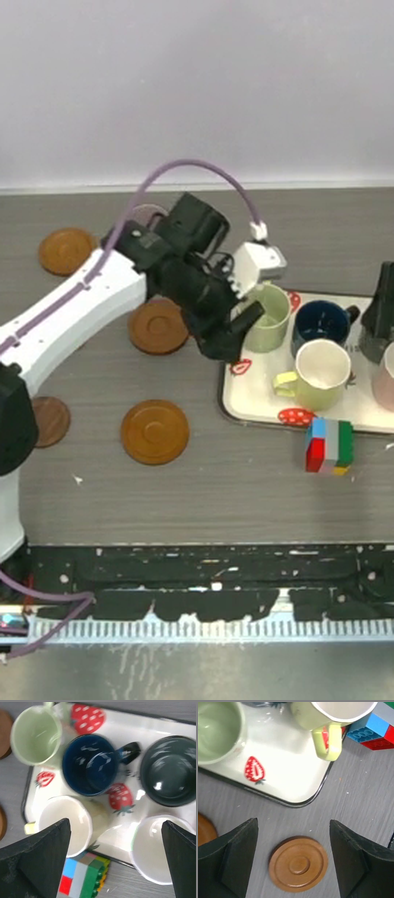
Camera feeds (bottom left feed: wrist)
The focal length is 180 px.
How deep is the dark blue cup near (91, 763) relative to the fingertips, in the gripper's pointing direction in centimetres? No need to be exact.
The dark blue cup near (91, 763) lies ahead of the gripper tips, along the gripper axis, by 18 centimeters.
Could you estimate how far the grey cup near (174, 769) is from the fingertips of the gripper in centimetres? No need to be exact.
The straight-line distance between the gripper tips and the grey cup near (174, 769) is 19 centimeters.
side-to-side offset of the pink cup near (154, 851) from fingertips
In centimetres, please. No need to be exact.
Laterally, the pink cup near (154, 851) lies away from the gripper tips by 5 centimeters to the right.
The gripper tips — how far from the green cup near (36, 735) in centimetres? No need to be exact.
The distance from the fingertips to the green cup near (36, 735) is 25 centimeters.
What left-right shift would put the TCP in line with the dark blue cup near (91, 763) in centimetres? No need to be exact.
Measured left/right from the fingertips, the dark blue cup near (91, 763) sits 5 centimeters to the left.
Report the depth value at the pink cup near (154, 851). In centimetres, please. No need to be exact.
The pink cup near (154, 851) has a depth from the camera of 24 centimeters.
